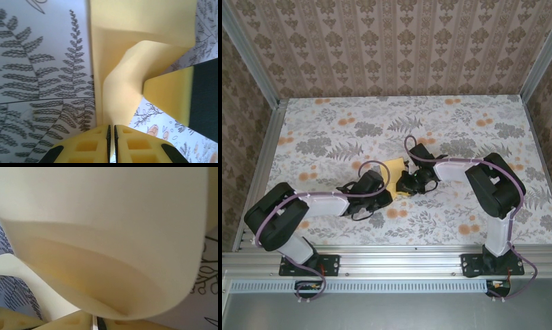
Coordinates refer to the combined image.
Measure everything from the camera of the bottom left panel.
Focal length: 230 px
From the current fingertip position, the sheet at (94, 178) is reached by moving 0.2 cm left, 5.8 cm up and 0.7 cm back.
